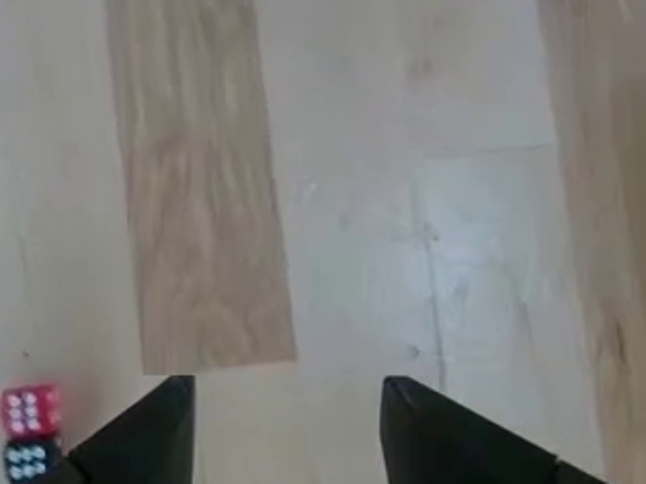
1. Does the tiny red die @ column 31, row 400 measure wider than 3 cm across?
no
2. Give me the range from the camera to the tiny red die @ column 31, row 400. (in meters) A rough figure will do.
about 0.19 m
